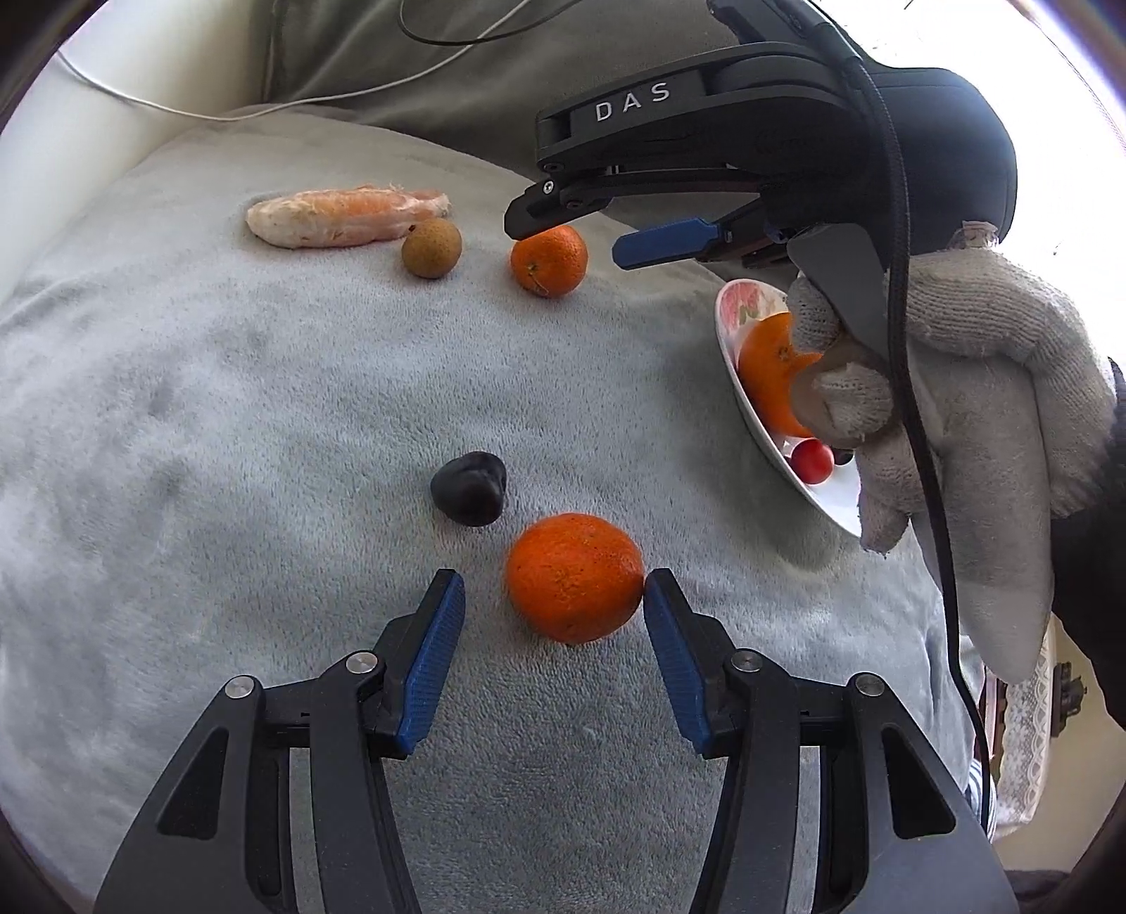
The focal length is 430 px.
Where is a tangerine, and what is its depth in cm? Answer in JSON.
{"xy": [572, 572], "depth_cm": 11.2}
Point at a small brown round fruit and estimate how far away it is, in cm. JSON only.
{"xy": [431, 249], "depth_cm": 16.6}
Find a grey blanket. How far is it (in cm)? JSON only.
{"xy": [229, 420], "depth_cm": 11.7}
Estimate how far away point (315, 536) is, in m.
0.12
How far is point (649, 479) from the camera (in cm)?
17.6
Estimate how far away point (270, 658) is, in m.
0.09
